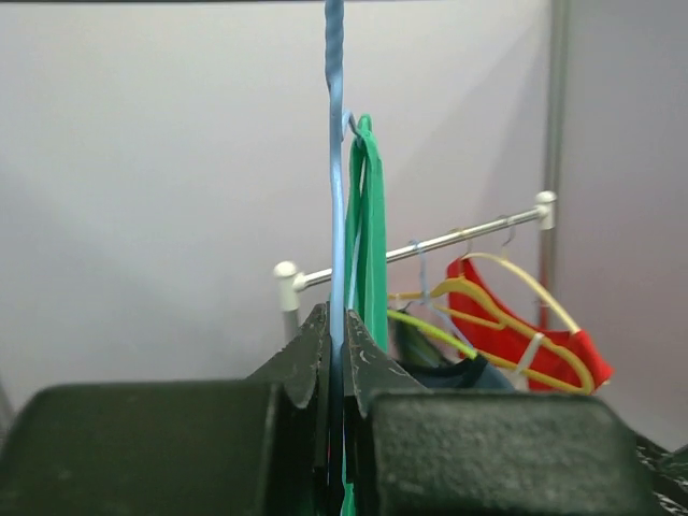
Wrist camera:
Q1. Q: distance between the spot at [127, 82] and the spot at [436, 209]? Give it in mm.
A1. It comes to 629mm.

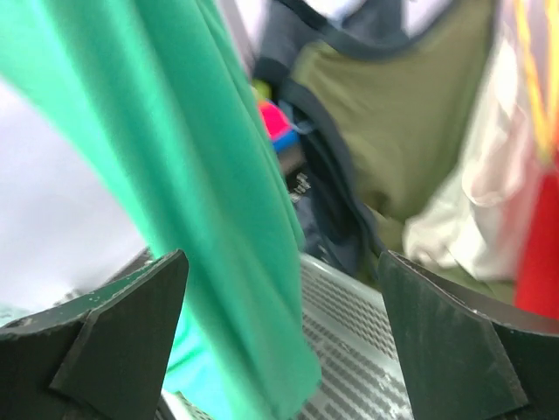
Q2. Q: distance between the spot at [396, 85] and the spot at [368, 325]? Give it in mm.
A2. It comes to 303mm.

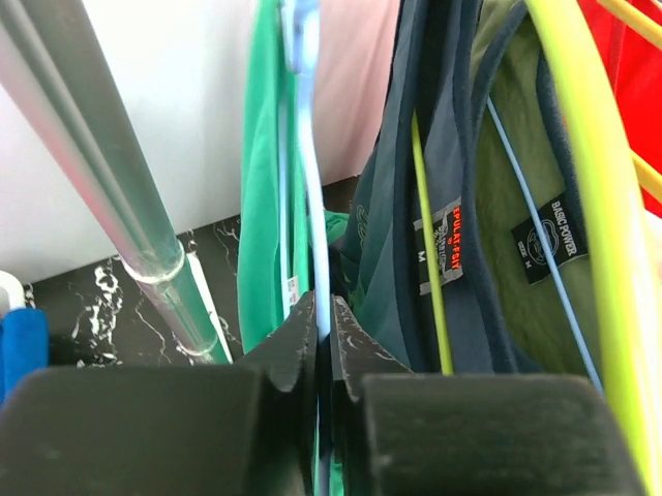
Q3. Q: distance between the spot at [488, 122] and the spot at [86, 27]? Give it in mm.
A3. It comes to 252mm.

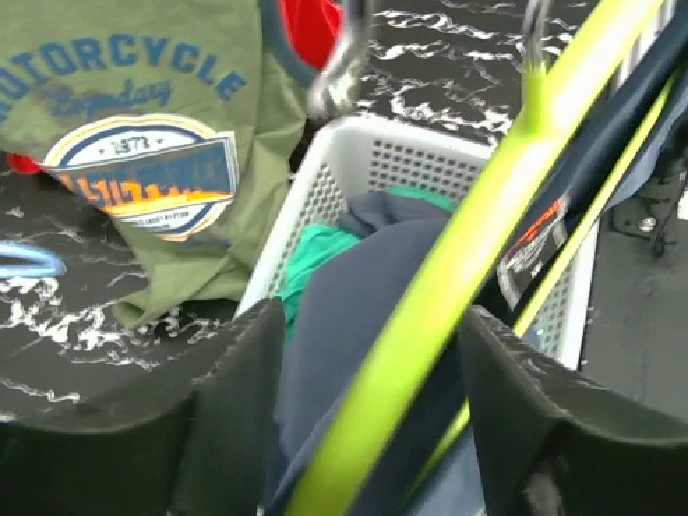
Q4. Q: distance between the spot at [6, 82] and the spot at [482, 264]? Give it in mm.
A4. It comes to 464mm.

